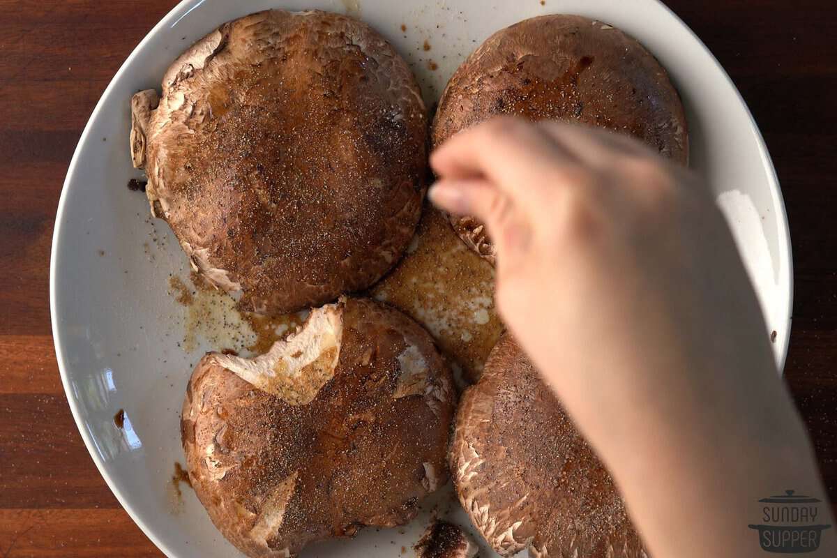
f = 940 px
depth from camera for the mushroom with torn skin at (286, 155)
I need it in centimeters. Just the number.
Answer:
34.4
I wonder if point (630, 191) is further away from the camera than point (235, 34). (yes/no)
Answer:
no
Which sits further from the lens, point (765, 426) or point (13, 300)?
Answer:
point (13, 300)
Estimate the real-world distance between point (765, 426) and the mushroom with torn skin at (286, 155). I need it in centimeters. Just the number.
Answer:
20.6
Using depth, how far is point (630, 191) from point (235, 34)? I need it in centimeters. Just the number.
Answer:
20.4
